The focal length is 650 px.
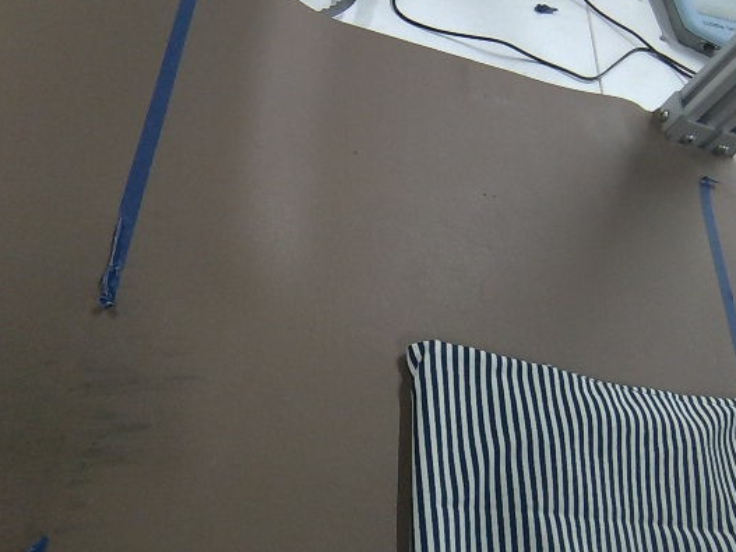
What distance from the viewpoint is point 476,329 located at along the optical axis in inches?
14.91

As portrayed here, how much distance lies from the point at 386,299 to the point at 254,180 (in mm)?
104

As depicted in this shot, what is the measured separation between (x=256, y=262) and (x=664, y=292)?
0.27 metres

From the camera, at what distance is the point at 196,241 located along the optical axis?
352 mm

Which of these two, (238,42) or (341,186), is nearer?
(341,186)

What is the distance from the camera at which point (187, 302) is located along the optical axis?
33.4 centimetres

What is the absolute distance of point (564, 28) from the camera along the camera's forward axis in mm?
733

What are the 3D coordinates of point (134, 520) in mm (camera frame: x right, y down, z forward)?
(-101, 106, 279)

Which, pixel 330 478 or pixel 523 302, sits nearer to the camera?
pixel 330 478

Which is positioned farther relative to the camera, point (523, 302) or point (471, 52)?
point (471, 52)

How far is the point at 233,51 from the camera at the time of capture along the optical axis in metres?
0.43

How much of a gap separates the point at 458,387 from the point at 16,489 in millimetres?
216

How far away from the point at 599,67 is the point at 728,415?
17.78 inches

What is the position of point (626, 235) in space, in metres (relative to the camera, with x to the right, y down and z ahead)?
(0.180, -0.028, 0.453)

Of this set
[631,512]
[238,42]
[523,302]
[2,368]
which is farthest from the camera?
[238,42]

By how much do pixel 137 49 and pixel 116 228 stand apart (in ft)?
0.42

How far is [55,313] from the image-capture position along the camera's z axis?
0.31 meters

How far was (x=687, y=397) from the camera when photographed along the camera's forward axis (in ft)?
1.32

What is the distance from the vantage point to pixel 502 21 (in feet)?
2.31

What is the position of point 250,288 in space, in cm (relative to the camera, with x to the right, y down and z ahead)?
(-6.3, 0.7, 34.9)

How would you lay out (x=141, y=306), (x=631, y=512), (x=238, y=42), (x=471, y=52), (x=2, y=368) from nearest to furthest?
(x=2, y=368) → (x=141, y=306) → (x=631, y=512) → (x=238, y=42) → (x=471, y=52)

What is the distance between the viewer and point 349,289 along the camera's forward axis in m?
0.37

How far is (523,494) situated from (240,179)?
0.23m
